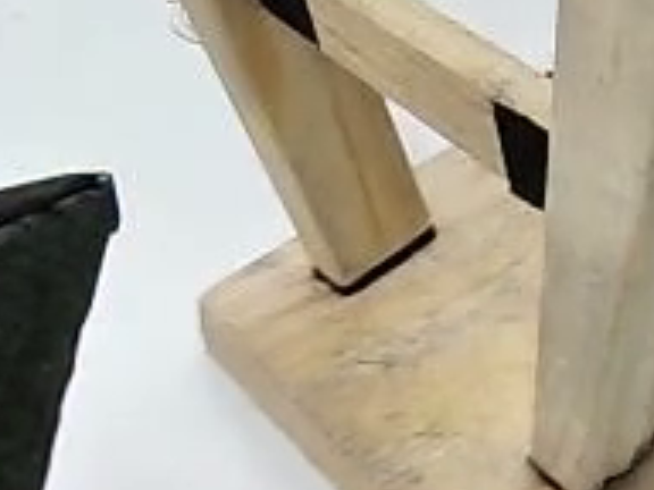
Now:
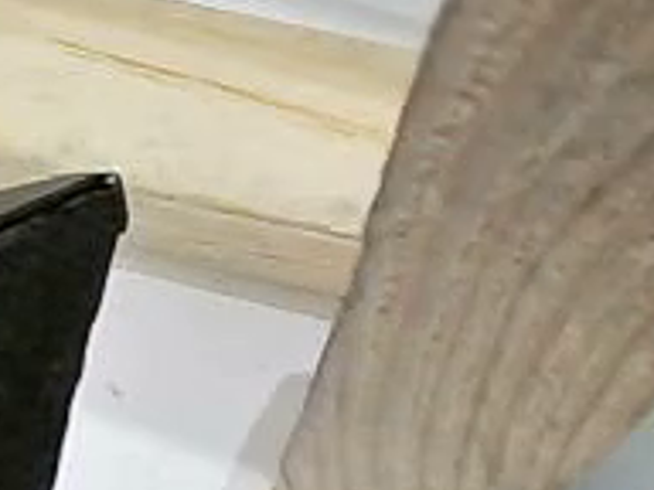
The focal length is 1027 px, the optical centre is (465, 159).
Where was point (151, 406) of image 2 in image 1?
out of view
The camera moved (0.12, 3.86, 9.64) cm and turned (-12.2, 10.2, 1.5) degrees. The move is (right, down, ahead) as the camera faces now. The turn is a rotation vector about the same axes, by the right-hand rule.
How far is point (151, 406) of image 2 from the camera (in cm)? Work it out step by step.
Same point in image 1: out of view, so can't triangulate
Estimated depth ≈ 15.0 cm
